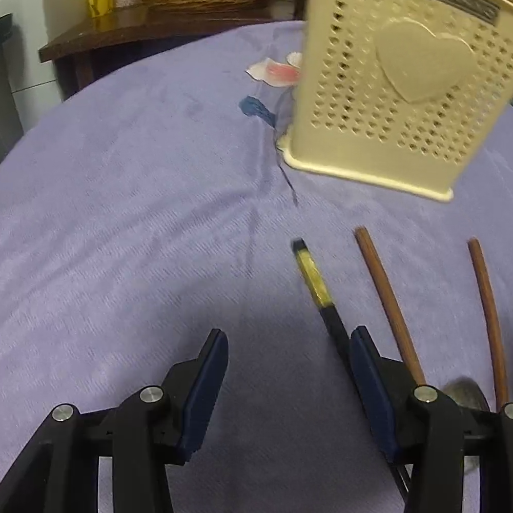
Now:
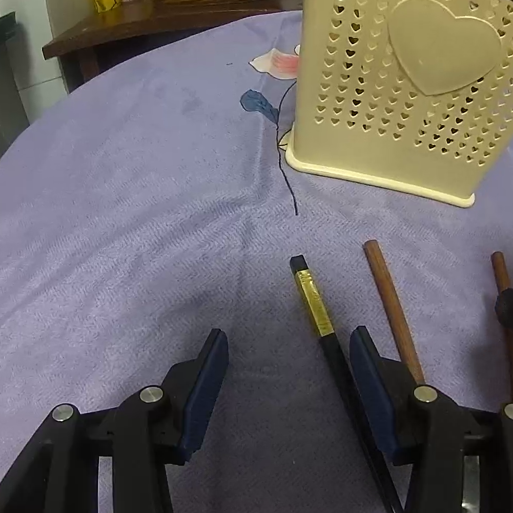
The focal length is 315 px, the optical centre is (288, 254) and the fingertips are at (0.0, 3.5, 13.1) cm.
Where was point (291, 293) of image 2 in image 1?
[293, 270]
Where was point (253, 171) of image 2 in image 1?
[255, 168]
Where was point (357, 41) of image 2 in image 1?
[350, 56]
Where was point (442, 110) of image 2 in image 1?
[421, 115]
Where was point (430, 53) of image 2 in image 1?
[412, 66]
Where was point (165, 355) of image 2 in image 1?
[182, 328]
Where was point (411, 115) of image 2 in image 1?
[395, 119]
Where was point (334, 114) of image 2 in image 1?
[328, 118]
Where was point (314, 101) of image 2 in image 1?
[311, 107]
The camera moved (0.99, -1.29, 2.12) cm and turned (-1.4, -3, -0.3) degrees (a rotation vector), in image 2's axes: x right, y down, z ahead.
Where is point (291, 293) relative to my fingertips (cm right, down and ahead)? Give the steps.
In image 1: (293, 270)
Lens distortion: small
With the camera's turn undone = (293, 270) rotated by (1.4, 3, 0.3) degrees = (309, 262)
Parallax in y = 262 - 293 = -31 px
Pixels from centre = 262 - 254 = 8 px
Depth = (focal length * move down - pixels from centre * move ahead) / parallax = (315 * (-1.29) - 8 * 2.12) / (-31) = (-406.35 - 16.96) / (-31) = -423.31 / (-31) = 13.7 cm
Right of the camera = (x - centre x) * depth / focal length = (291 - 288) * 13.7 / 315 = 0.1 cm
Down from the camera = (y - centre y) * depth / focal length = (293 - 254) * 13.7 / 315 = 1.7 cm
From the fingertips = (right, down, depth) - fingertips = (0.1, 1.7, 13.7) - (0.0, 3.5, 13.1) = (0.1, -1.8, 0.6) cm
Between the fingers? maybe
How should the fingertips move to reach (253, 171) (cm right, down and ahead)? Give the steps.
In image 1: (255, 168)
Lens distortion: small
With the camera's turn undone = (255, 168) rotated by (1.4, 3, 0.3) degrees = (272, 160)
Parallax in x = 272 - 253 = 19 px
Pixels from centre = 272 - 288 = -16 px
Depth = (focal length * move right - pixels from centre * move ahead) / parallax = (315 * 0.99 - (-16) * 2.12) / 19 = (311.85 - (-33.92)) / 19 = 345.77 / 19 = 18.2 cm
Right of the camera ~ -2.1 cm
Down from the camera ~ -5.0 cm
From the fingertips = (right, down, depth) - fingertips = (-2.1, -5.0, 18.2) - (0.0, 3.5, 13.1) = (-2.1, -8.5, 5.1) cm
Between the fingers? no
